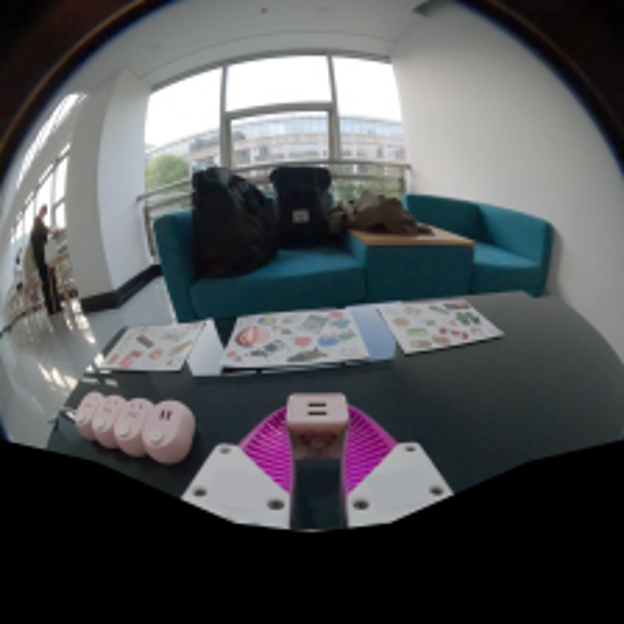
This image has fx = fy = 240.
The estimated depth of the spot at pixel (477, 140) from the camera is 1.05 m.
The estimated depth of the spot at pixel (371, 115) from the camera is 2.05 m.
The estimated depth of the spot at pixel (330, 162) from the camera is 2.27 m.
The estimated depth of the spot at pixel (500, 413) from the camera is 0.20 m.
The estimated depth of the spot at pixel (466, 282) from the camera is 0.80 m.
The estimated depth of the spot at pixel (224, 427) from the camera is 0.23 m.
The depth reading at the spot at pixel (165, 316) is 1.64 m.
